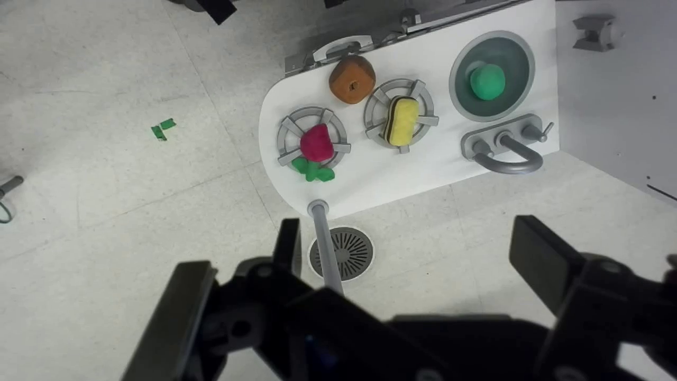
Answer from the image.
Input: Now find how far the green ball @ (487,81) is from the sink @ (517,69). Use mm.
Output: 63 mm.
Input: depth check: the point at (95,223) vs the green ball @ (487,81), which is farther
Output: The point at (95,223).
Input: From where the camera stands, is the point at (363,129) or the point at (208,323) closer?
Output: The point at (208,323).
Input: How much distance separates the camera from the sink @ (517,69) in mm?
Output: 721 mm.
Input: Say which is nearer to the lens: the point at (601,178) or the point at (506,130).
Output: The point at (506,130).
